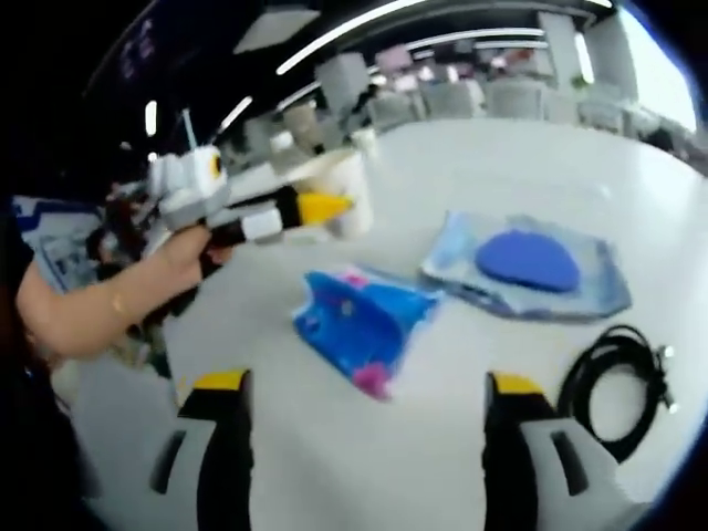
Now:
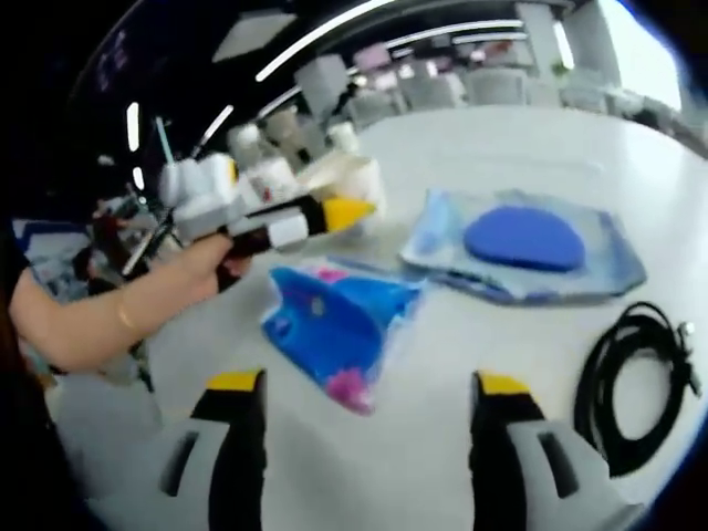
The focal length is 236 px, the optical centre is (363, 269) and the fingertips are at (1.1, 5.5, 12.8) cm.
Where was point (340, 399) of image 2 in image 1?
[365, 390]
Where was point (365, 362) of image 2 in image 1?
[387, 358]
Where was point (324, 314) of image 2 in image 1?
[353, 315]
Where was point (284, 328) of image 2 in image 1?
[315, 324]
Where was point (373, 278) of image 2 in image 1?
[395, 286]
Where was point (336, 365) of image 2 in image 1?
[362, 360]
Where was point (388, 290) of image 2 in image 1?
[408, 298]
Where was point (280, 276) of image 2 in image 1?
[313, 278]
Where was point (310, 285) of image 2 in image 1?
[341, 289]
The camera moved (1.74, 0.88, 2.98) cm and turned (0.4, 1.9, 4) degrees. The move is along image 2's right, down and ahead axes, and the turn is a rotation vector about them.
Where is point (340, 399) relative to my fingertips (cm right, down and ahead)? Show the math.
Match in image 1: (365, 390)
Lens distortion: too large to triangulate
Depth by eye: about 13.8 cm
Right of the camera: about -1.5 cm
Down from the camera: about 8.6 cm
From the fingertips = (right, down, depth) - fingertips = (-1.5, 8.6, 13.8) - (1.1, 5.5, 12.8) = (-2.6, 3.1, 1.0) cm
If I closed now, would that point be between the fingertips? no
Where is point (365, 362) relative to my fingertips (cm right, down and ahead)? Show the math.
Match in image 1: (387, 358)
Lens distortion: too large to triangulate
Depth by eye: about 14.2 cm
Right of the camera: about 0.1 cm
Down from the camera: about 5.9 cm
From the fingertips = (right, down, depth) - fingertips = (0.1, 5.9, 14.2) - (1.1, 5.5, 12.8) = (-1.0, 0.4, 1.4) cm
If I closed now, would that point be between the fingertips? maybe
